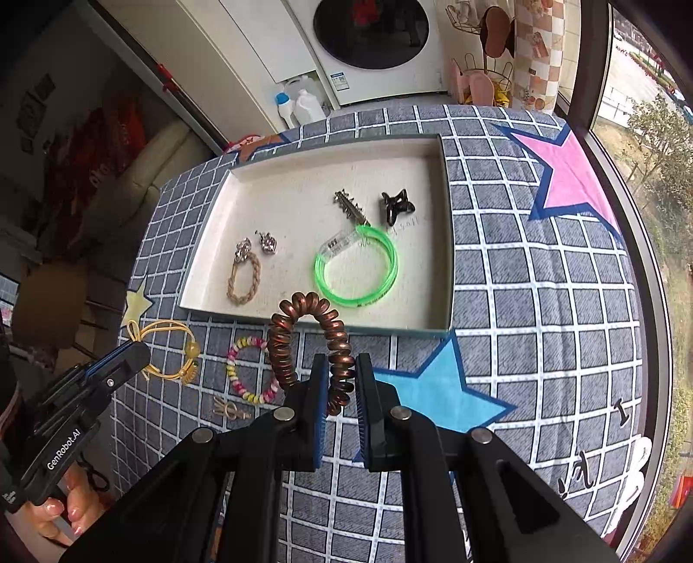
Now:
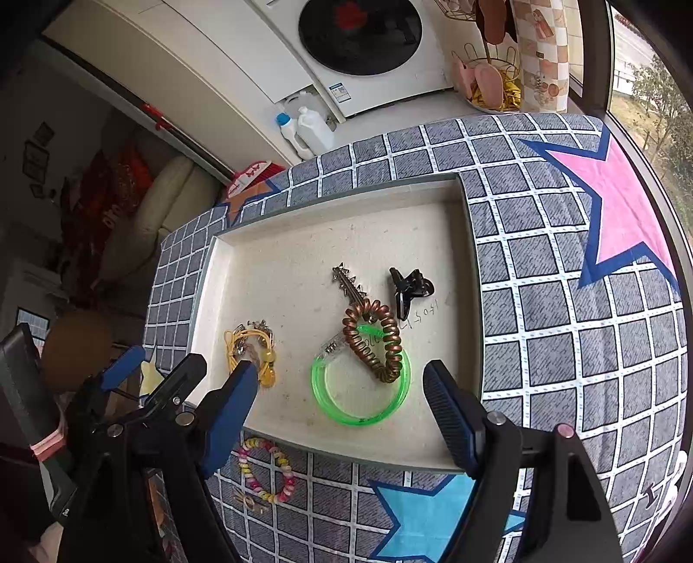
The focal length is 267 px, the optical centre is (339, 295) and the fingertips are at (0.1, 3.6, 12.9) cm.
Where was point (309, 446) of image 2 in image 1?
[306, 322]
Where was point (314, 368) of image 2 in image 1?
[318, 260]
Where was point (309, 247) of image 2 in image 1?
[315, 180]
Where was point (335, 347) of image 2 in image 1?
[337, 242]
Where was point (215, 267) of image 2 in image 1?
[225, 195]
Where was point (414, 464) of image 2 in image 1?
[406, 328]
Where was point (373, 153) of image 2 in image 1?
[373, 121]
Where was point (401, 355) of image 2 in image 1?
[390, 250]
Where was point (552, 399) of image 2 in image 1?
[512, 295]
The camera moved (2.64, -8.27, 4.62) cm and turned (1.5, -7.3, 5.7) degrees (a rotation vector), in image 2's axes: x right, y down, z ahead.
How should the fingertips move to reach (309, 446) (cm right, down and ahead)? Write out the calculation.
Match in image 1: (306, 322)
Lens distortion: too large to triangulate
Estimated depth ≈ 17.1 cm
Right of the camera ≈ -2.2 cm
Down from the camera ≈ 11.0 cm
Offset = (right, down, depth) - fingertips = (-2.2, 11.0, 17.1) - (0.1, 3.6, 12.9) = (-2.3, 7.4, 4.2) cm
Between the fingers? no
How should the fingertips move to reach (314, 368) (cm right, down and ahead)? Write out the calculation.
Match in image 1: (318, 260)
Lens distortion: small
With the camera's turn undone = (318, 260) rotated by (-1.5, 7.3, -5.7) degrees = (349, 268)
Parallax in y = 268 - 368 = -100 px
Pixels from centre = 268 - 295 = -27 px
Depth = (focal length * move down - pixels from centre * move ahead) / parallax = (267 * (-8.27) - (-27) * 4.62) / (-100) = (-2208.09 - (-124.74)) / (-100) = -2083.35 / (-100) = 20.8 cm
Right of the camera ≈ -2.0 cm
Down from the camera ≈ 5.9 cm
Offset = (right, down, depth) - fingertips = (-2.0, 5.9, 20.8) - (0.1, 3.6, 12.9) = (-2.1, 2.3, 7.9) cm
Between the fingers? no
